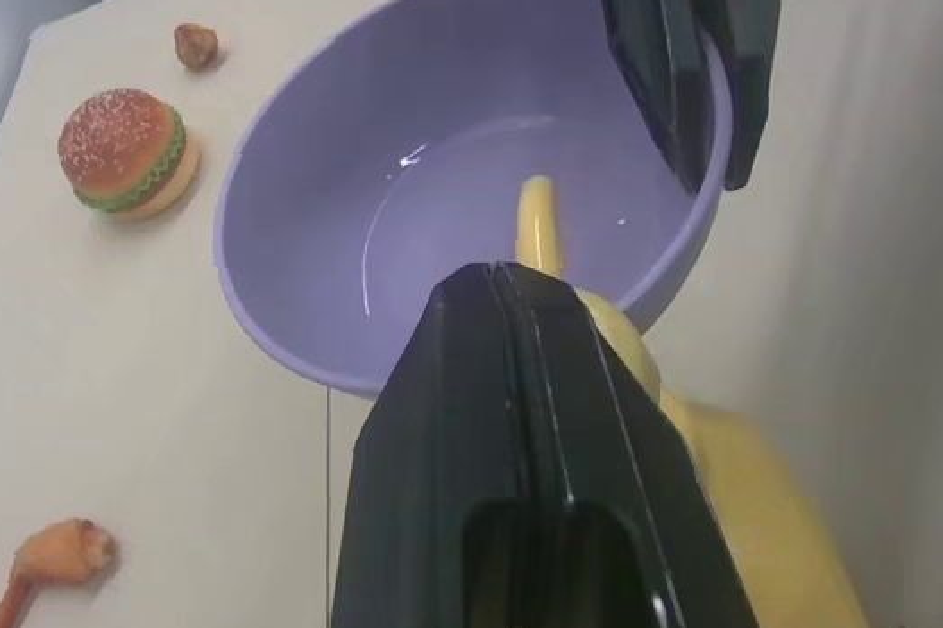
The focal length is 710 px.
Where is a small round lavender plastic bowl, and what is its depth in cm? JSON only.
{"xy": [376, 178], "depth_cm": 22.4}
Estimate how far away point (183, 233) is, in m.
0.460
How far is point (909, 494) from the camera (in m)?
0.238
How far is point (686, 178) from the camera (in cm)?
15.2
